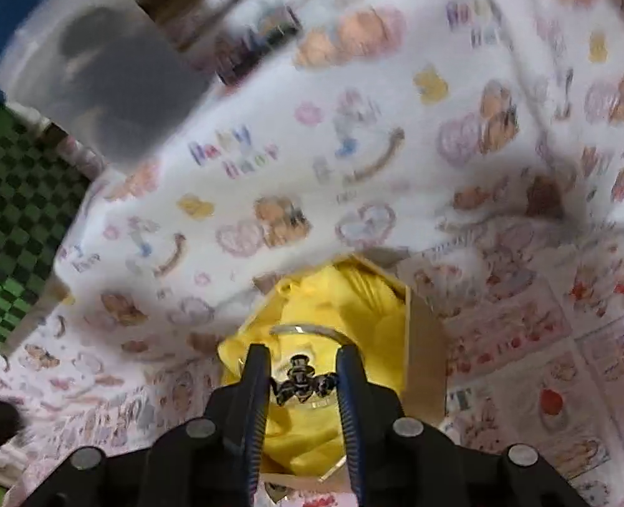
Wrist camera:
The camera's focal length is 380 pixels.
quick check: the spot at pixel <320, 17> or the spot at pixel <115, 225> closer to cam?
The spot at pixel <320, 17>, it seems.

Tell which is farther away: the spot at pixel <479, 295> or the spot at pixel <98, 355>.
The spot at pixel <98, 355> is further.

How far away does the spot at pixel <162, 311> sit from the point where this was shot? I need it in centimeters.
24.6 centimeters.

distance the spot at pixel <260, 77> and the spot at pixel <162, 311>
I need it in centimeters.
16.9 centimeters

30 centimeters: is the spot at pixel <260, 77> farther than that from the camera? Write 1 for yes and 0 for no.
0

